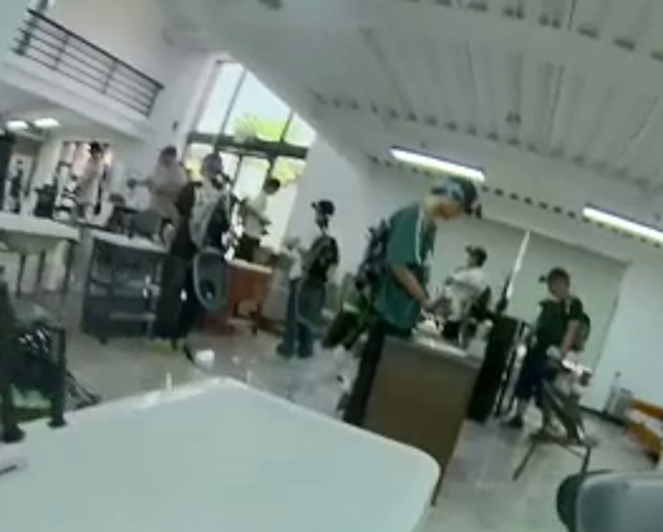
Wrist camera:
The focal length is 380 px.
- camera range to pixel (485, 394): 10.6 feet
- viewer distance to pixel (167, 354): 10.2 feet
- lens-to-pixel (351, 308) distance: 6.6 feet
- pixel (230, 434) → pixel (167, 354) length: 7.6 feet
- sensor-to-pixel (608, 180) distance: 11.0 feet
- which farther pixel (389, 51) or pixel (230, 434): Pixel (389, 51)
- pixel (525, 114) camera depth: 10.4 feet
